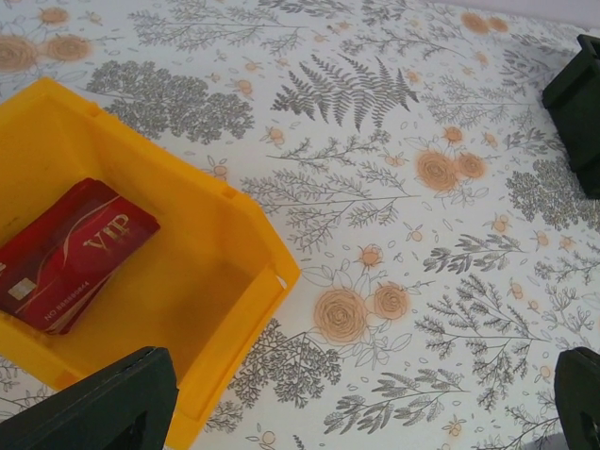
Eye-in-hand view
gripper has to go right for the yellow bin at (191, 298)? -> No
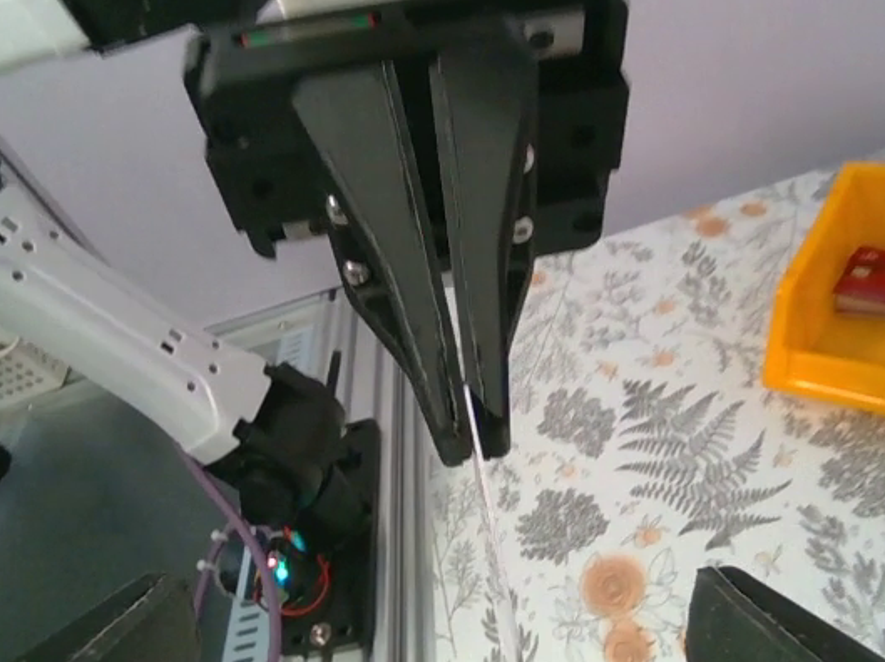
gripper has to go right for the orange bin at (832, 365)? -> Yes
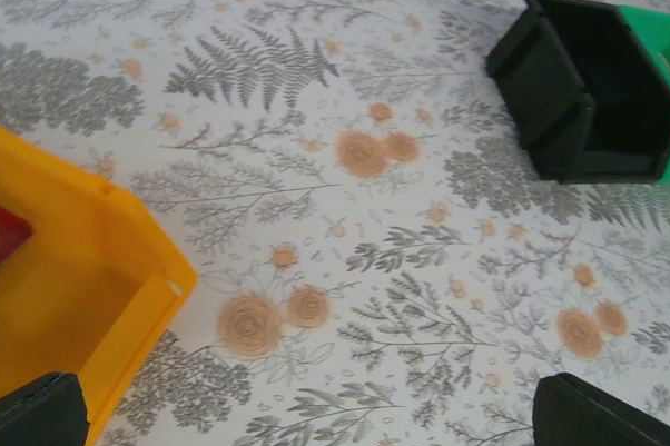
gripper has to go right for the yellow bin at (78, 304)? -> No
